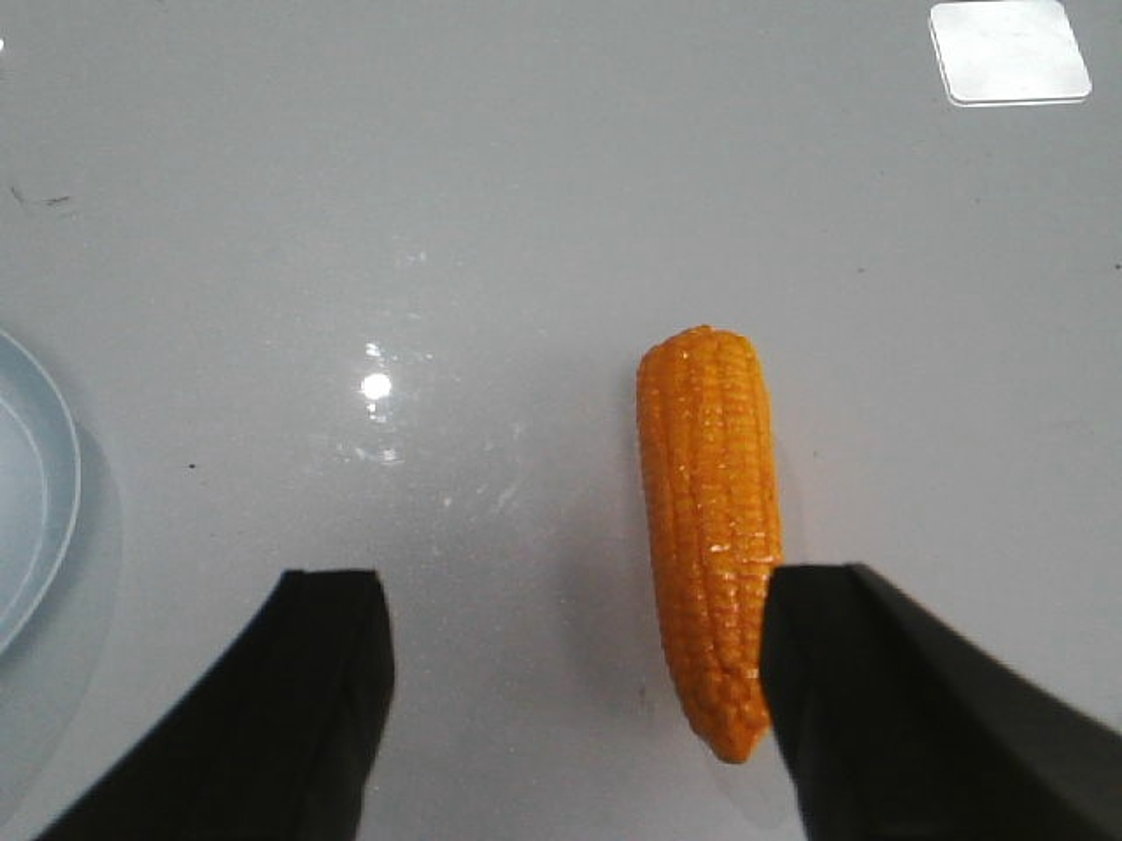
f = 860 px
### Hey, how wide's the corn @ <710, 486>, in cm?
4.0 centimeters.

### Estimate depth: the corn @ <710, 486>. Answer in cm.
26.5 centimeters.

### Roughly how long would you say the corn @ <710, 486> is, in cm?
13.4 centimeters.

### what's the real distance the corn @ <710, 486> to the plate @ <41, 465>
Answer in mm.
249 millimeters.

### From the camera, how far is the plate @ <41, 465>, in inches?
12.9 inches.

